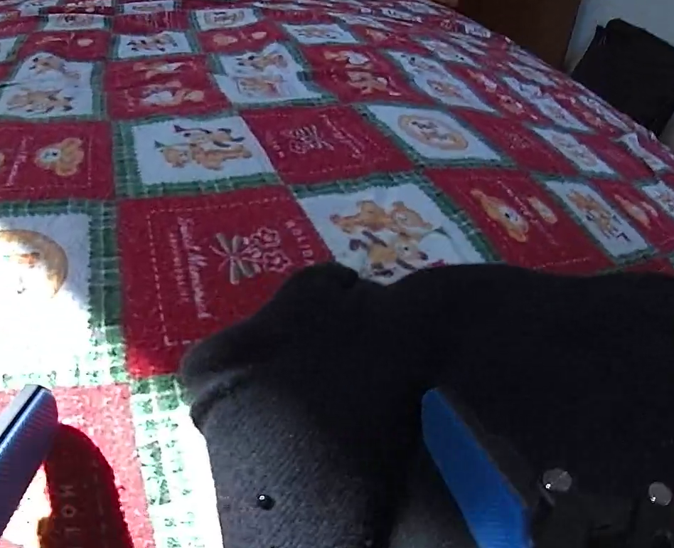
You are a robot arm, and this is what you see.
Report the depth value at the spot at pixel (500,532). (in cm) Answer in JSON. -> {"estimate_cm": 8.2}
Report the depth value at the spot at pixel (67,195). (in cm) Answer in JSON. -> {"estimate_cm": 15.6}
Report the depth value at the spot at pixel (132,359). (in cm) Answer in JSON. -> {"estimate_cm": 11.3}
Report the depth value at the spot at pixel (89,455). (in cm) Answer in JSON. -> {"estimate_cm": 9.0}
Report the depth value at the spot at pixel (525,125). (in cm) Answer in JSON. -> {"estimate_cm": 35.7}
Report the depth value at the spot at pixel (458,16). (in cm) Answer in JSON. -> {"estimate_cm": 86.0}
